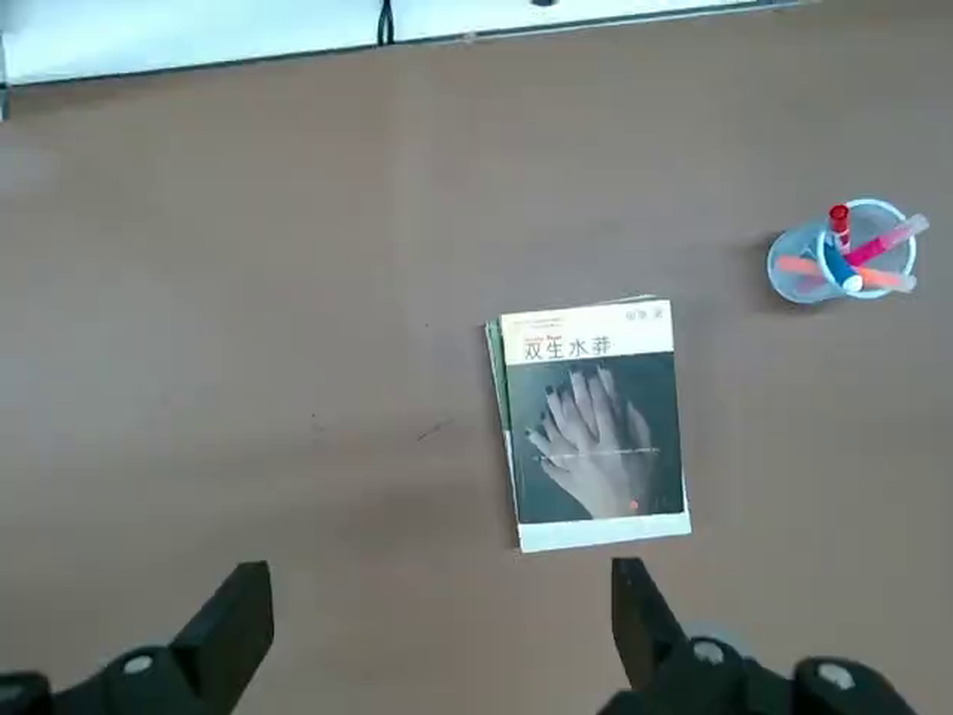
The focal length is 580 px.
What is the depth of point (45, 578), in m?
0.628
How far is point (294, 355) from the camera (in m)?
0.626
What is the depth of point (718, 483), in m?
0.623
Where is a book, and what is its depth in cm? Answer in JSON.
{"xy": [584, 376], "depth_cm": 56.9}
